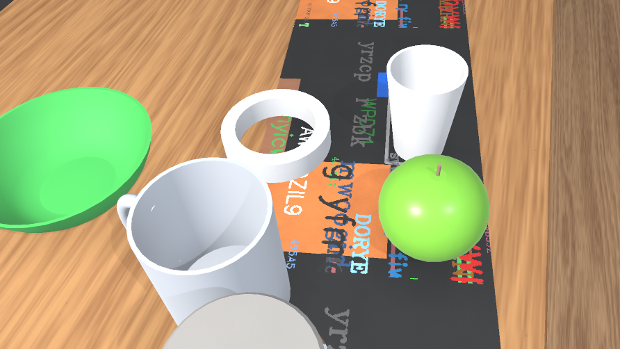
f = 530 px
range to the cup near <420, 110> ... 16.7 in
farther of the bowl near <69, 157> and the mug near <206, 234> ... the bowl
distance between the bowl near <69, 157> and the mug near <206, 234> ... 7.8 in
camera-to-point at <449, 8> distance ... 25.3 in
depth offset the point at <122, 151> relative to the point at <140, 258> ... 8.0 in
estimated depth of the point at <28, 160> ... 19.9 in
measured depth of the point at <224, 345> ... 8.9 in
